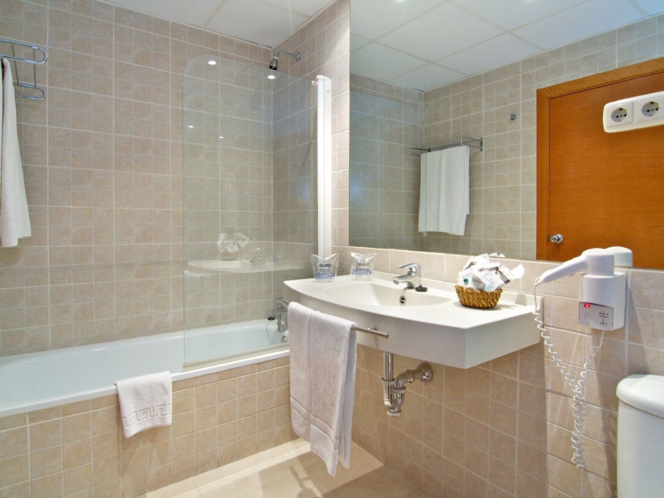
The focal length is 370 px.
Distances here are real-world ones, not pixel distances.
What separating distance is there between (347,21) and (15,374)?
251 centimetres

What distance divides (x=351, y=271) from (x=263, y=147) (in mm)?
861

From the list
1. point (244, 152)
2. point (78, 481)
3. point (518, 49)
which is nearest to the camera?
point (518, 49)

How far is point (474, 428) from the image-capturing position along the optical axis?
136 centimetres

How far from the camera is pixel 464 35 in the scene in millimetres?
1414

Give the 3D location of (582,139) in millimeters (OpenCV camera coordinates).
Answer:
(753, -328, 1077)

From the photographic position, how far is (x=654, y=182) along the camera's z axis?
3.02 ft

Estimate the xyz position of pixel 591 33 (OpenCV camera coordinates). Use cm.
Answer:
(76, -63, 105)

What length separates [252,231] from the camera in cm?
200

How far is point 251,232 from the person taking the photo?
1996 mm

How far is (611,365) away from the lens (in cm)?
101

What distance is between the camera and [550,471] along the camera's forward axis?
114cm

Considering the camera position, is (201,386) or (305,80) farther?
(305,80)

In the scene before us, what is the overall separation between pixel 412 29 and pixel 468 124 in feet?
1.87

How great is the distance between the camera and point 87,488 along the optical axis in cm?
150

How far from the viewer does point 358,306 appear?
119 cm

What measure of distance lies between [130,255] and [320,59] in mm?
1659

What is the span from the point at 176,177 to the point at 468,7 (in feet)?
6.25

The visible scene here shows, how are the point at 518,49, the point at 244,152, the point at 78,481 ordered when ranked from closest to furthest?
1. the point at 518,49
2. the point at 78,481
3. the point at 244,152

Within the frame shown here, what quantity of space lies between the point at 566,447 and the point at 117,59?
9.39 feet

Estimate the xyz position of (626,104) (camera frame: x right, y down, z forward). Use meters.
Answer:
(0.81, -0.40, 0.98)

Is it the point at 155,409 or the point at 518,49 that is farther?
the point at 155,409

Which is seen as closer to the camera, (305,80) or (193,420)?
(193,420)
